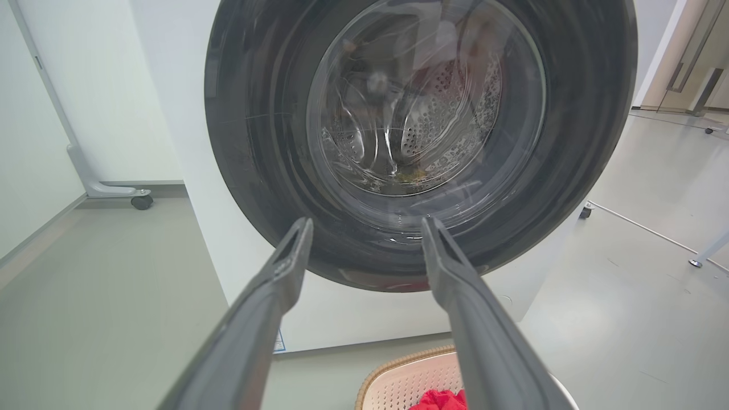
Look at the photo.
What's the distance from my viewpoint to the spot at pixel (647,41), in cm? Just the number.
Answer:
29.9
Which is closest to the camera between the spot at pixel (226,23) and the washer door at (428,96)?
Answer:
spot at pixel (226,23)
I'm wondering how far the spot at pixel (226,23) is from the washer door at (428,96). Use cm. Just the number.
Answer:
23.0
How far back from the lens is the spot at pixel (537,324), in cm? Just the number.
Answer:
63.0
